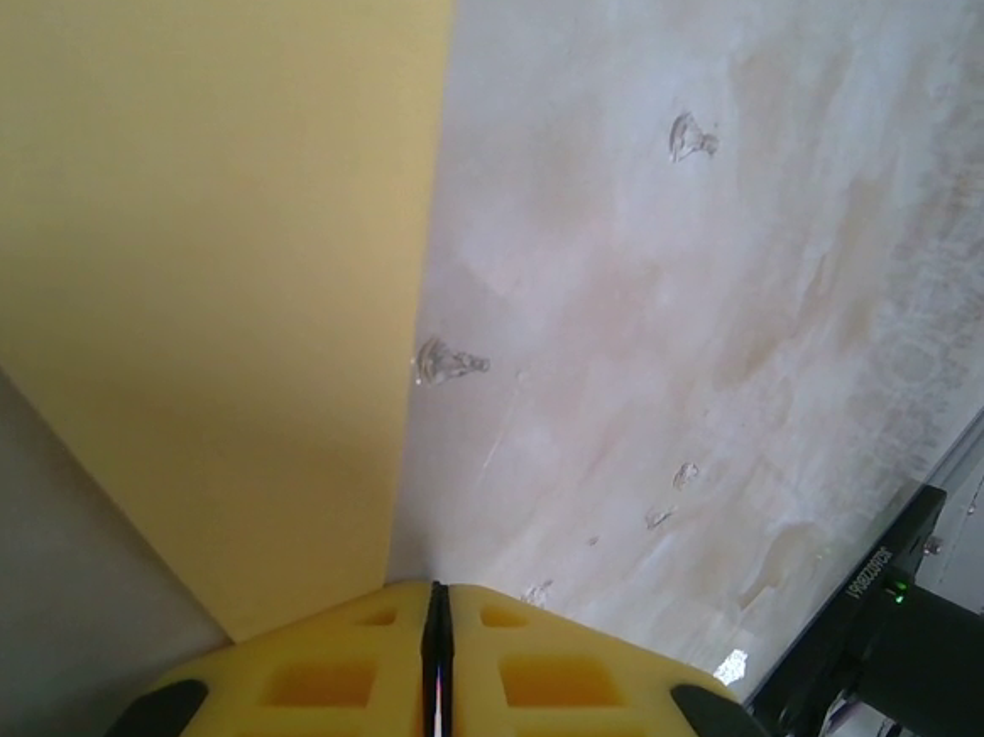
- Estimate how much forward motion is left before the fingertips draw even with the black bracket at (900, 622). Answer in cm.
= 15.3
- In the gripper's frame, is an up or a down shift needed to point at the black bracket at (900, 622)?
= down
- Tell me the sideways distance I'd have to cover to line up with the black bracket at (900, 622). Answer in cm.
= 21.3 right
